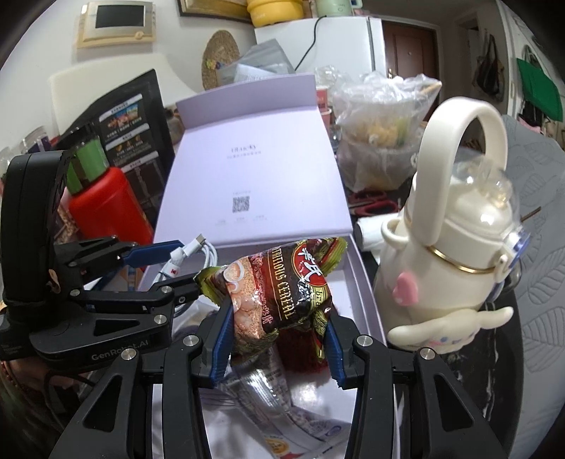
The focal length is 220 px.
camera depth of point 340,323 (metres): 0.09
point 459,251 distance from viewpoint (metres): 0.08
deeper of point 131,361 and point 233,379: point 233,379
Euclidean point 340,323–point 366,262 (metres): 0.17
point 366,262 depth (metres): 0.24
